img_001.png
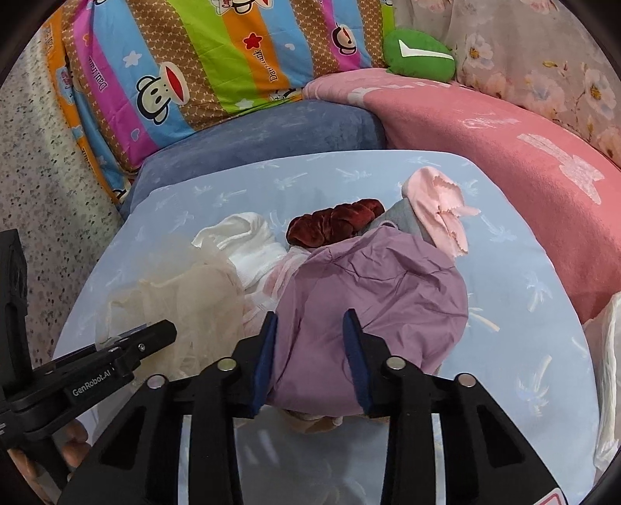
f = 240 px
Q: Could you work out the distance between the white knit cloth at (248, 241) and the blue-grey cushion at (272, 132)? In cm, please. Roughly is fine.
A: 47
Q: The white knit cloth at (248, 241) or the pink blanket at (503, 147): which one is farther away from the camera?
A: pink blanket
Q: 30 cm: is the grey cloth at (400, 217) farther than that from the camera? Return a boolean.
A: False
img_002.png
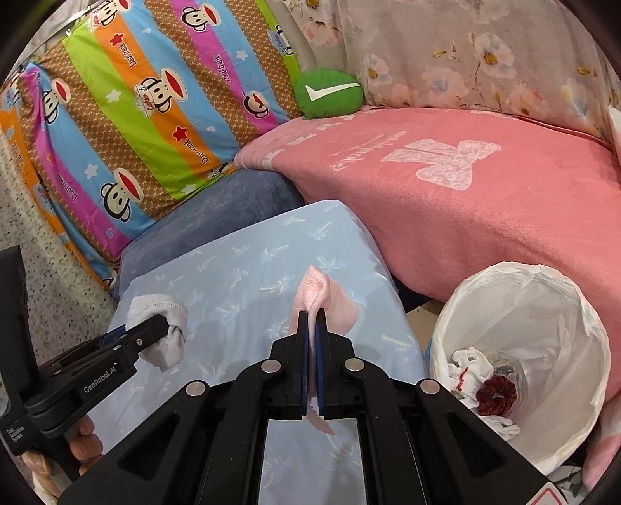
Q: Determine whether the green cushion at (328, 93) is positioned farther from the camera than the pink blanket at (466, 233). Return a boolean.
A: True
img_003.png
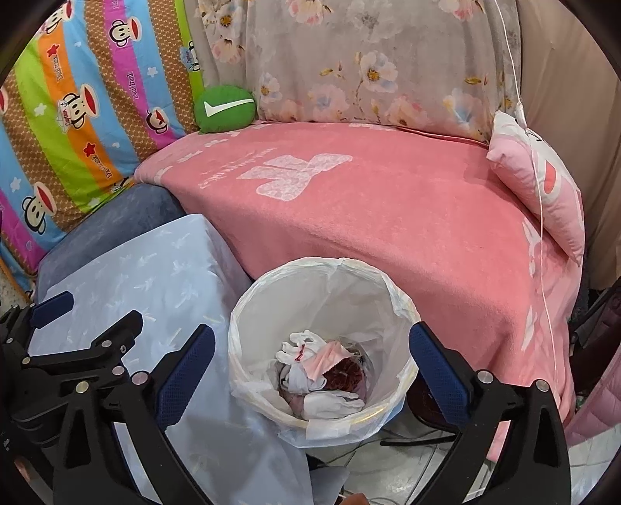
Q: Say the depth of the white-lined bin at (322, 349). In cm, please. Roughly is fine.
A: 43
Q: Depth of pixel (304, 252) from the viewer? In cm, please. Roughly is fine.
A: 45
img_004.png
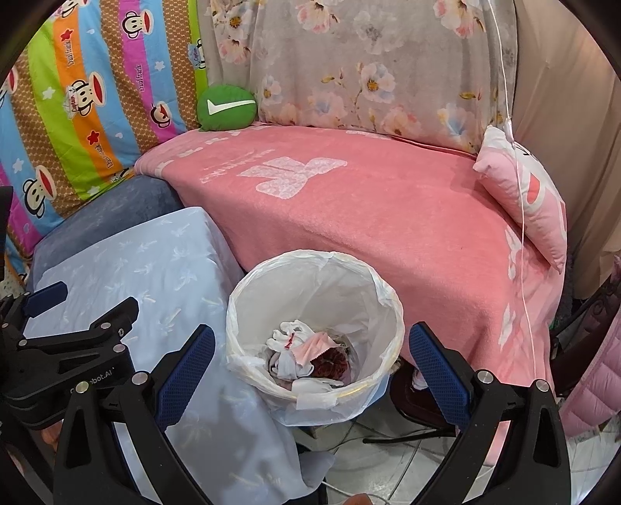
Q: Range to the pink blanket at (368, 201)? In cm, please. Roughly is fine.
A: 49
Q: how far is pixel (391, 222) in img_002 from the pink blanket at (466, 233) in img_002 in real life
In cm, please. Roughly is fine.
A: 16
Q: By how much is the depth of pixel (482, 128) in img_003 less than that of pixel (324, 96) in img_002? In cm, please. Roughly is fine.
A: 41
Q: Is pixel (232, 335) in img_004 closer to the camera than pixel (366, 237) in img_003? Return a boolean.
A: True
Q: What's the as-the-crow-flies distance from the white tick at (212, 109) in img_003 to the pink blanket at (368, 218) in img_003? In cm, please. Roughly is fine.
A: 116
